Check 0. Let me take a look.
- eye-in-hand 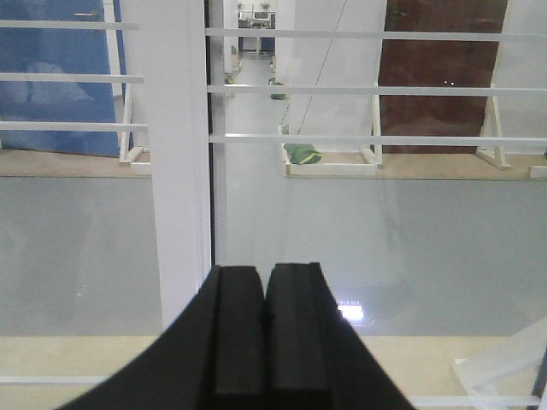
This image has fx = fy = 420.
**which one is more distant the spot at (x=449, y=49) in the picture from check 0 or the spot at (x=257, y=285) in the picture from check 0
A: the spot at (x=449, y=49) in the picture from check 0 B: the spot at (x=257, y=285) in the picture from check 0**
A

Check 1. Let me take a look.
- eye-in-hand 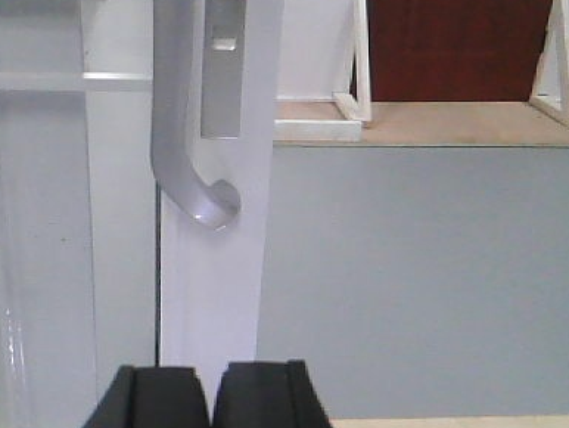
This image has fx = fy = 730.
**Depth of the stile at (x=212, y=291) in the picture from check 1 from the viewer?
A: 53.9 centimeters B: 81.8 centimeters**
A

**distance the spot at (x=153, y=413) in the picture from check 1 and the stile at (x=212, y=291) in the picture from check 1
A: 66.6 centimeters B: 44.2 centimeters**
B

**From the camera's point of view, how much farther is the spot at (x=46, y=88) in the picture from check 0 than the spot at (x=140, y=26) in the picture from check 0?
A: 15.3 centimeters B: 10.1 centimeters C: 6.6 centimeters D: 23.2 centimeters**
B

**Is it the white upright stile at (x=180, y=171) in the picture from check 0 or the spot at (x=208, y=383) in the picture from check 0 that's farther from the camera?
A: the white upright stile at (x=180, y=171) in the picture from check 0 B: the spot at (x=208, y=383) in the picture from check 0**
A

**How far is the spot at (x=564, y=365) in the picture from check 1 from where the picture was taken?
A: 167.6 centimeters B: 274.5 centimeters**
A

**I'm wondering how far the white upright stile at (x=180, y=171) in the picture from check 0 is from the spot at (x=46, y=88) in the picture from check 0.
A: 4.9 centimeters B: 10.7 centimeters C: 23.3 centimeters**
C

